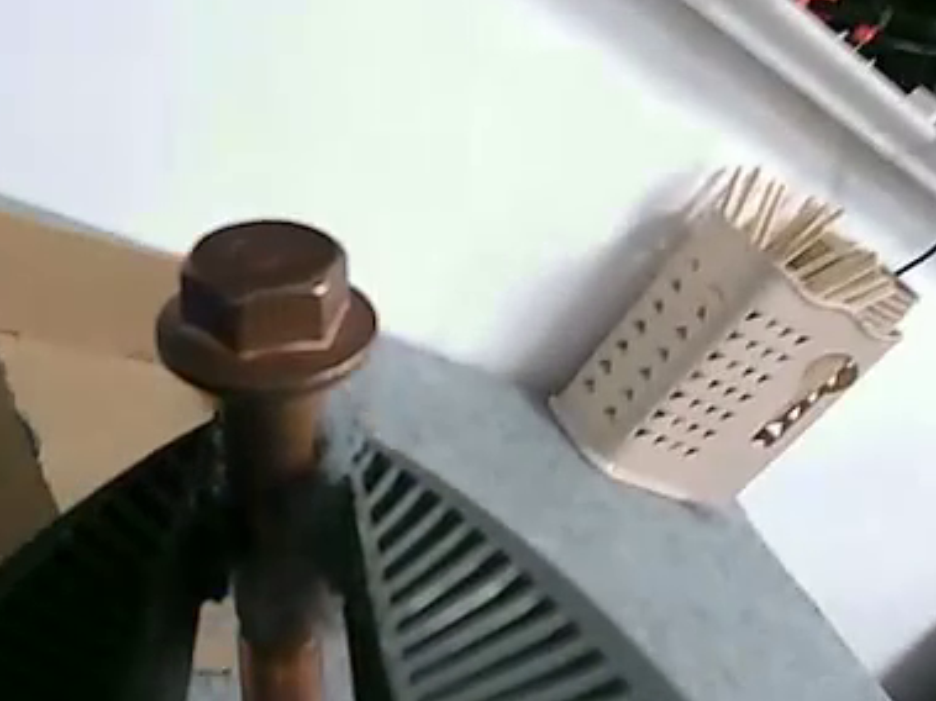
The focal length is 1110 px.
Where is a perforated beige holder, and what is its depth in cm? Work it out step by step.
Location: (732, 354)
Edges: (637, 485), (793, 281)
Span in pixels = √((793 − 637)² + (485 − 281)²) = 257 px
Physical span ≈ 15.7 cm
Depth = focal length × physical span ÷ span in pixels = 1110 × 15.7 ÷ 257 = 67.8 cm
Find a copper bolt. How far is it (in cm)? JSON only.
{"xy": [270, 440], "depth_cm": 11.1}
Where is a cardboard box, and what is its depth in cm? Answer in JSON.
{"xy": [28, 366], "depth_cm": 40.8}
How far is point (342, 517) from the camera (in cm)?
11.3
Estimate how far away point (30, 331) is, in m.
0.428
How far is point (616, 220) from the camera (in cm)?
69.2
